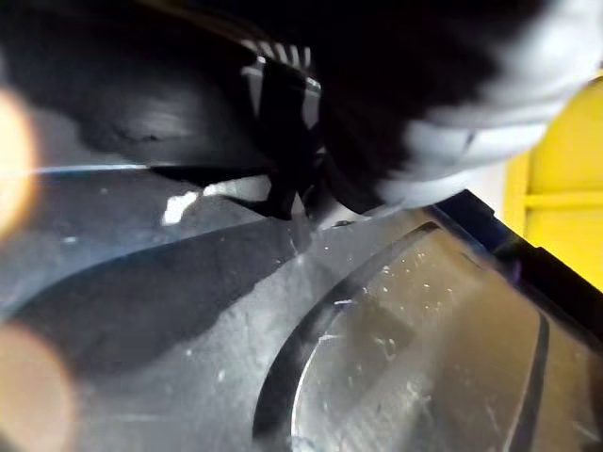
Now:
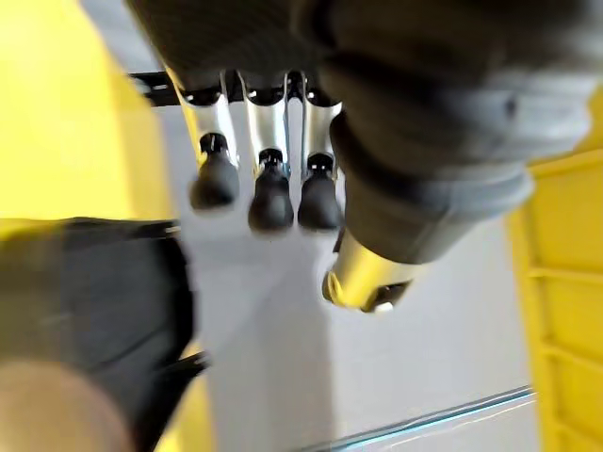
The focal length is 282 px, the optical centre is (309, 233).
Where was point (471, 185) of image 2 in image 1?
moved
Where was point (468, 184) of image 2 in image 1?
moved
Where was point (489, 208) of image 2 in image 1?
moved
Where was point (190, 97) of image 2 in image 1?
on the gripper
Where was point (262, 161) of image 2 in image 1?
moved
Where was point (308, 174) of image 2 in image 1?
moved
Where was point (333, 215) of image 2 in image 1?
moved
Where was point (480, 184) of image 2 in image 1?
moved
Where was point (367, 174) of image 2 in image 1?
on the gripper
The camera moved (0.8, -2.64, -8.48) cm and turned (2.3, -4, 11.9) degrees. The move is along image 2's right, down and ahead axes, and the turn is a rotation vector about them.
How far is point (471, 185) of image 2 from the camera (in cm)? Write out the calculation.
Same point in image 1: it moved, so can't triangulate
Estimated depth ≈ 6.8 cm
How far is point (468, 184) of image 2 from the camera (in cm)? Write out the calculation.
Same point in image 1: it moved, so can't triangulate
Estimated depth ≈ 6.8 cm
